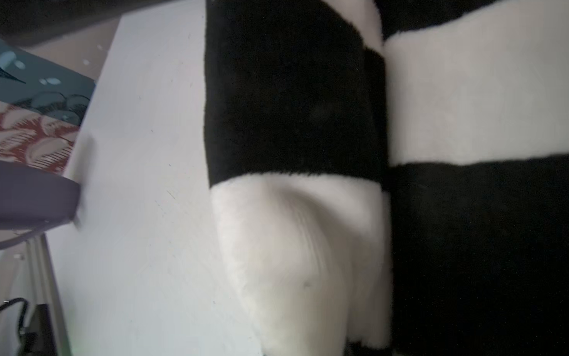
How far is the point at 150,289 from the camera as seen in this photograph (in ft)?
0.773

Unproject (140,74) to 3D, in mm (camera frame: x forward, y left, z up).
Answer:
(351, 180, 122)

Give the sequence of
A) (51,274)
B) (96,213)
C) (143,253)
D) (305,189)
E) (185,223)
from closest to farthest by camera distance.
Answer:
(305,189), (185,223), (143,253), (96,213), (51,274)

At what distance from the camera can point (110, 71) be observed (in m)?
0.442

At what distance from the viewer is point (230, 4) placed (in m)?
0.095

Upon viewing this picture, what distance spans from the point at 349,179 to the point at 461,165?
0.145ft

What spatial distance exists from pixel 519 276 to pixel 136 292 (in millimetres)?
281

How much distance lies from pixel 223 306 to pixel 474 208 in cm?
15.4

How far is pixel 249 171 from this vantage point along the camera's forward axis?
84 millimetres

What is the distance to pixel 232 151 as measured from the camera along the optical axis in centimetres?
8.7

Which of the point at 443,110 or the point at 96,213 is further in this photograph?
the point at 96,213

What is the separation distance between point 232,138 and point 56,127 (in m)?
0.613

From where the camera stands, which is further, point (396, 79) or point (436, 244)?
point (396, 79)

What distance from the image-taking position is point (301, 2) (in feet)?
0.317

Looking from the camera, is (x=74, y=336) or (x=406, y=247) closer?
(x=406, y=247)

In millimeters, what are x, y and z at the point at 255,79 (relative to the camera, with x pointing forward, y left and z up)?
(92, 9, 32)

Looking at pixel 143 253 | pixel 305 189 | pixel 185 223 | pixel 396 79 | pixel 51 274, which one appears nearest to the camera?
pixel 305 189

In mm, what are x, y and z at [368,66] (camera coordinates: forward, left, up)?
(113, -38, 46)

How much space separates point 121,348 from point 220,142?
10.06 inches

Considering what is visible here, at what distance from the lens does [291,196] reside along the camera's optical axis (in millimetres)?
81

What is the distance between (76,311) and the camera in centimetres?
33.2

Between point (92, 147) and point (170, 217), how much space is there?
0.280 metres

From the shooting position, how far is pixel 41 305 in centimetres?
39.9
